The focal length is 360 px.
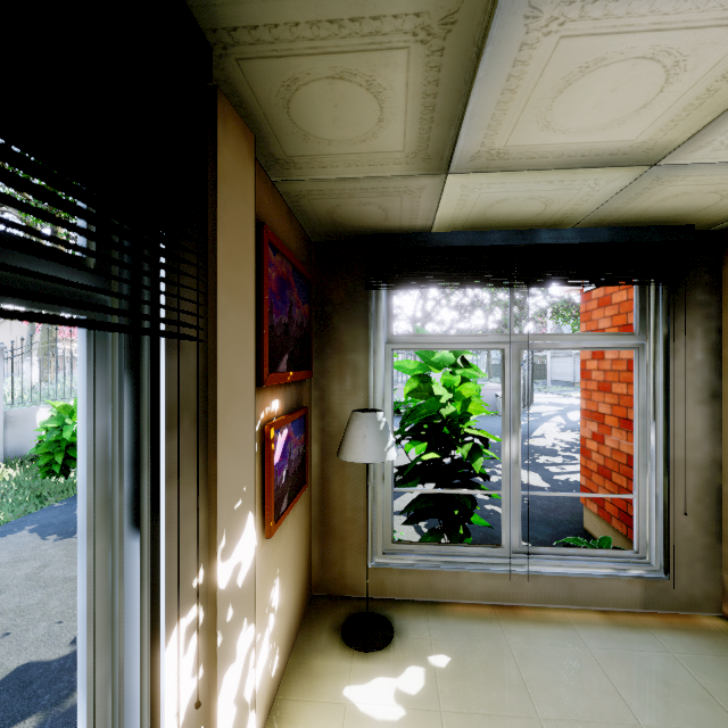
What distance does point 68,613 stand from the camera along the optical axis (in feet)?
10.4

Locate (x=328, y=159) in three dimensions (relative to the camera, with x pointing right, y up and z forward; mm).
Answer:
(-171, 977, 1741)

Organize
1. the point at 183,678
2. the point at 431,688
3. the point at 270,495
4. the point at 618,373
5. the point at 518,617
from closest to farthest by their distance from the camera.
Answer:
the point at 183,678 < the point at 270,495 < the point at 431,688 < the point at 518,617 < the point at 618,373

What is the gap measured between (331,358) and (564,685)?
8.10 ft

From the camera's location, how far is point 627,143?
1615mm

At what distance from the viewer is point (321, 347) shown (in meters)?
2.88

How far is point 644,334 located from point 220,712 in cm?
331

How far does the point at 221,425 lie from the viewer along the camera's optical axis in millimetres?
1298

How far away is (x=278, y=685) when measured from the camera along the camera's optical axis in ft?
6.70

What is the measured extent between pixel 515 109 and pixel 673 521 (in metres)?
2.91

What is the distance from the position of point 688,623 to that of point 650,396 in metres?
1.60

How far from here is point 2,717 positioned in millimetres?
2246

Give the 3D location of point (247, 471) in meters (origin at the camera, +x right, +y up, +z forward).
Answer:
(-0.48, -0.44, 1.49)

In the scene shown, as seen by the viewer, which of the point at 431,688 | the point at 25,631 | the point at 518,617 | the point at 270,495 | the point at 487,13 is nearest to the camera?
the point at 487,13

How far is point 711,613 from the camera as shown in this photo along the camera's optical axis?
2650 millimetres

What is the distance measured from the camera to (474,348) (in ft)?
9.26

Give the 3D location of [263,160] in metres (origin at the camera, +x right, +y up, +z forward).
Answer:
(-0.48, 0.98, 1.75)

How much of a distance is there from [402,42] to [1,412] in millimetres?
9793

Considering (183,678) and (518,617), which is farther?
(518,617)

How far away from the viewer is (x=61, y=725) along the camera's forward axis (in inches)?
86.5

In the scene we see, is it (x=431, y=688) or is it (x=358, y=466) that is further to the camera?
(x=358, y=466)

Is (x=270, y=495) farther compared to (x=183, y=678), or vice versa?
(x=270, y=495)

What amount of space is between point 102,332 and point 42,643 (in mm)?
3554
